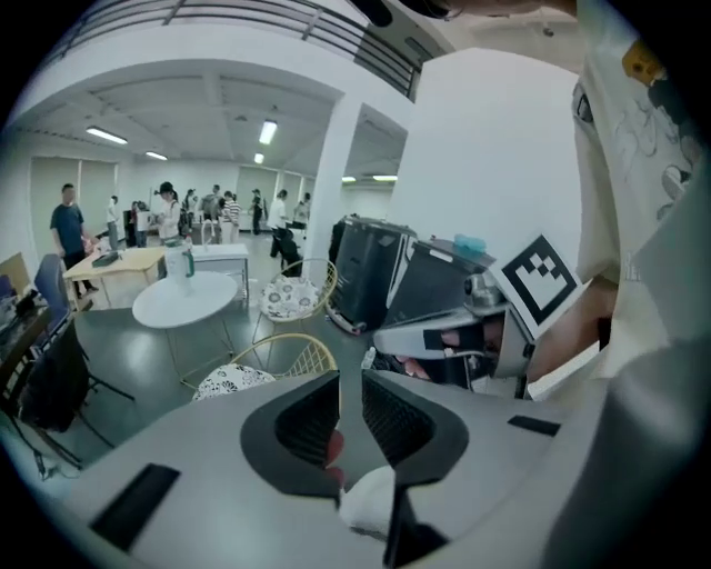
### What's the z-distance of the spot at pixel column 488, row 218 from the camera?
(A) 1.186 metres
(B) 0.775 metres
(A)

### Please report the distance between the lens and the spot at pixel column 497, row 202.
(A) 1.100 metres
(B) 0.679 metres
(A)

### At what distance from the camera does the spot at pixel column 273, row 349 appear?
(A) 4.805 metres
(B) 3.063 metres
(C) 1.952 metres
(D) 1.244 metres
(D)

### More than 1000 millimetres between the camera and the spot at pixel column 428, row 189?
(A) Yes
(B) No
(A)

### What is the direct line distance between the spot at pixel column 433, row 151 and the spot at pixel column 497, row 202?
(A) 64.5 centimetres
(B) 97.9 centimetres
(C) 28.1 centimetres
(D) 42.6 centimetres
(B)

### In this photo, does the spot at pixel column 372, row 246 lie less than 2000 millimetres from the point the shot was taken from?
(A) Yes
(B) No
(A)

